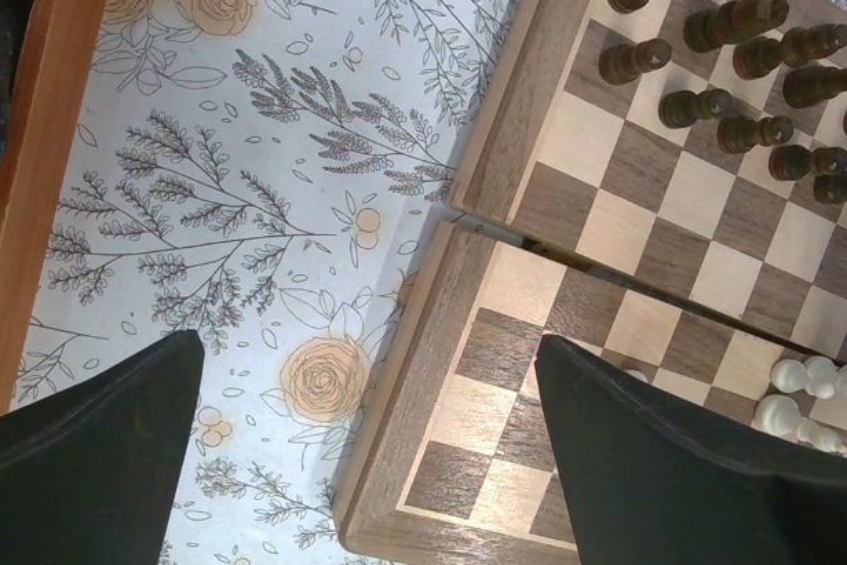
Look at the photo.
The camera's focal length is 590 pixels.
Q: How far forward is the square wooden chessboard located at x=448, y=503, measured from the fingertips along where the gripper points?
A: approx. 0.5 cm
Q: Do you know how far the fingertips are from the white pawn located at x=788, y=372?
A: approx. 23.1 cm
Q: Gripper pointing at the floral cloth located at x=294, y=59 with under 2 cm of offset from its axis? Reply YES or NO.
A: NO
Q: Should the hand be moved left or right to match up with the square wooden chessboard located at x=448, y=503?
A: right
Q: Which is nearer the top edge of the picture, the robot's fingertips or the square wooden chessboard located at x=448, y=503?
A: the robot's fingertips
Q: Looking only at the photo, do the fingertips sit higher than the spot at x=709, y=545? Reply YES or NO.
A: YES
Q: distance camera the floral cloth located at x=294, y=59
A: approx. 23.7 cm
